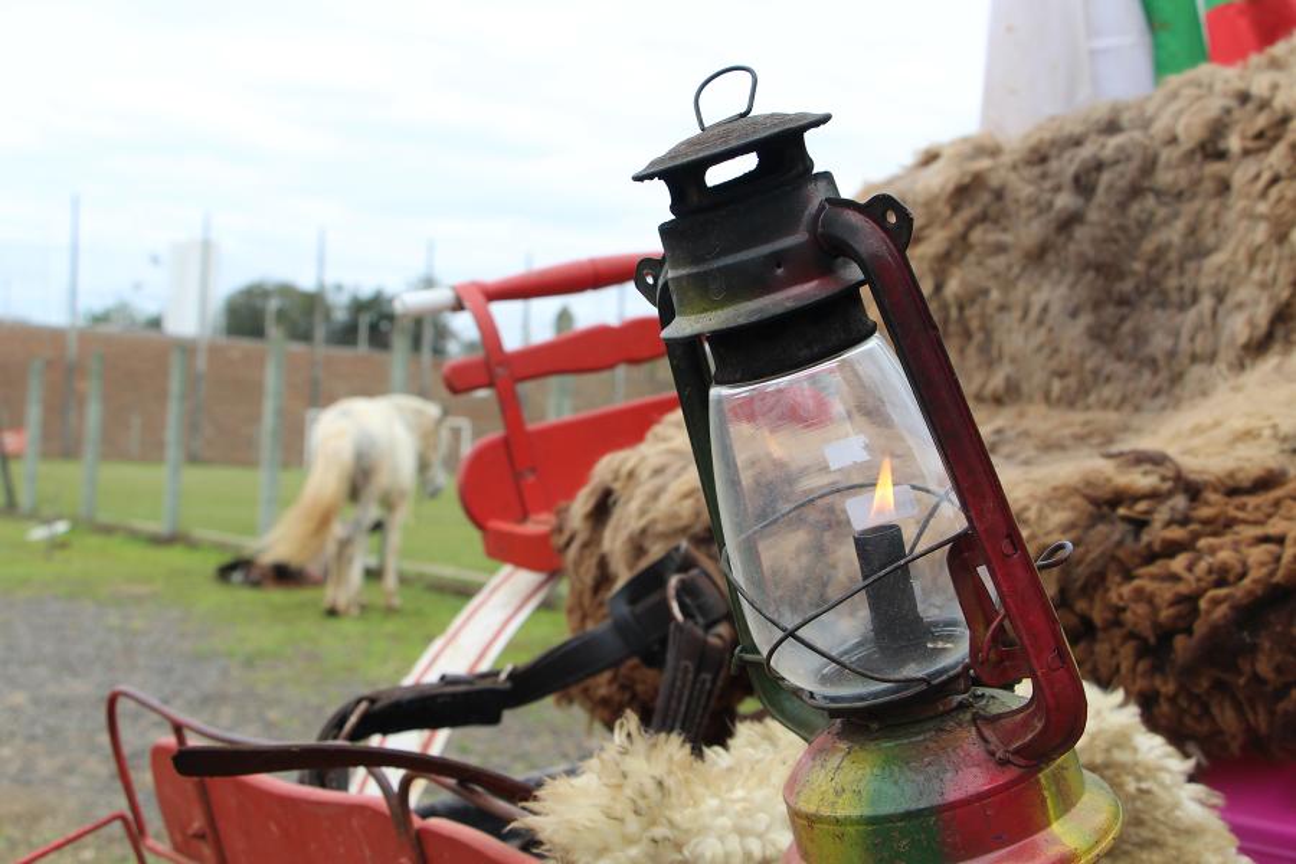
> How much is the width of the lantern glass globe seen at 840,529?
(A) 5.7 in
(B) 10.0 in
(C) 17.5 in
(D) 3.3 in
D
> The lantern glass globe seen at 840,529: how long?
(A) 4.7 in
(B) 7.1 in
A
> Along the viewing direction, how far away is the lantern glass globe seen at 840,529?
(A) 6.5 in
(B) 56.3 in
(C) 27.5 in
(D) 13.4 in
C
